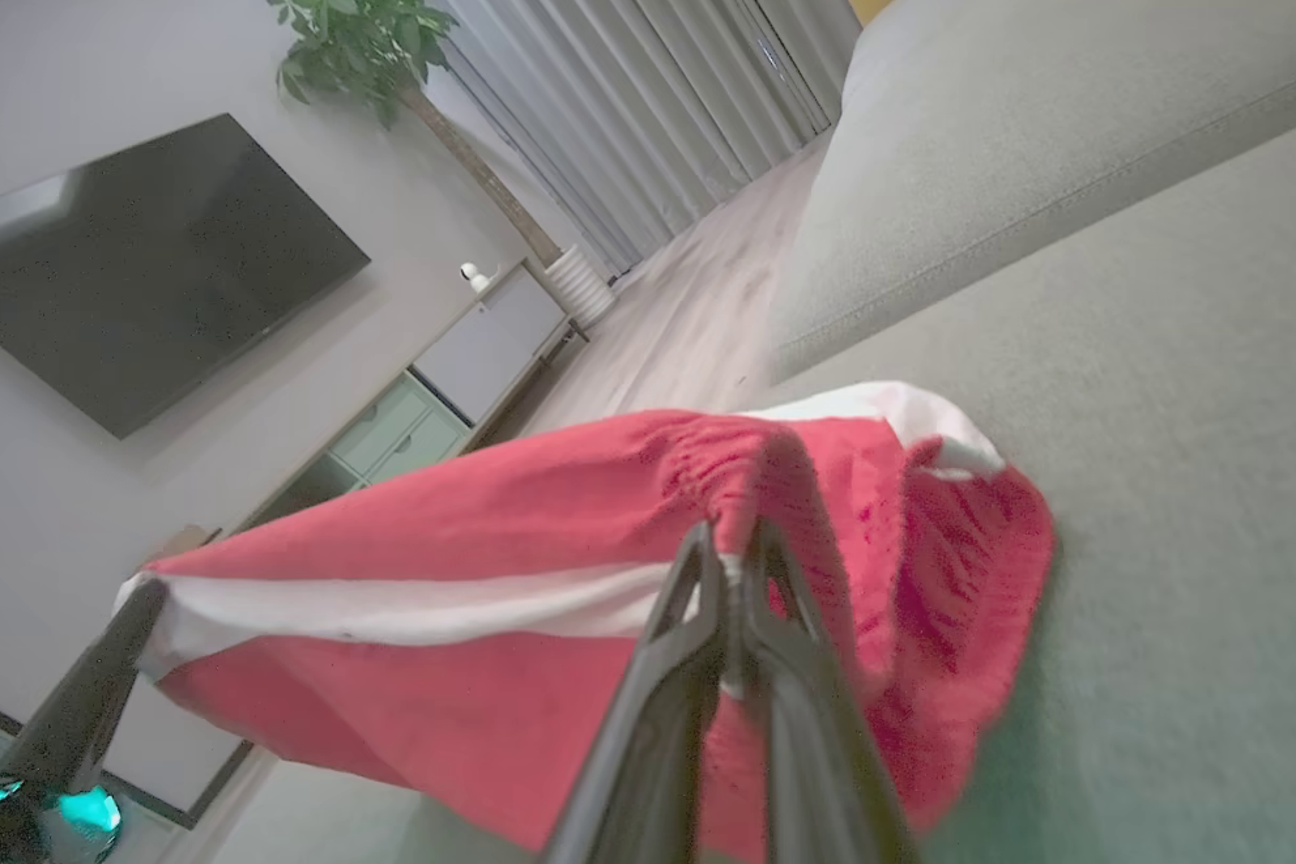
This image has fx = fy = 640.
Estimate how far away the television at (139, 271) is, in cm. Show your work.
Physical size ≈ 74.3 cm
Opposite edges: (67, 171), (212, 373)
Size in pixels = √((212 − 67)² + (373 − 171)²) = 249 px
Distance = focal length × physical size ÷ size in pixels = 640 × 74.3 ÷ 249 = 191.0 cm
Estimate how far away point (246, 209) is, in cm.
227.4
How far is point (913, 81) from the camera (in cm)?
90.0
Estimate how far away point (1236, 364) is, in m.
0.197
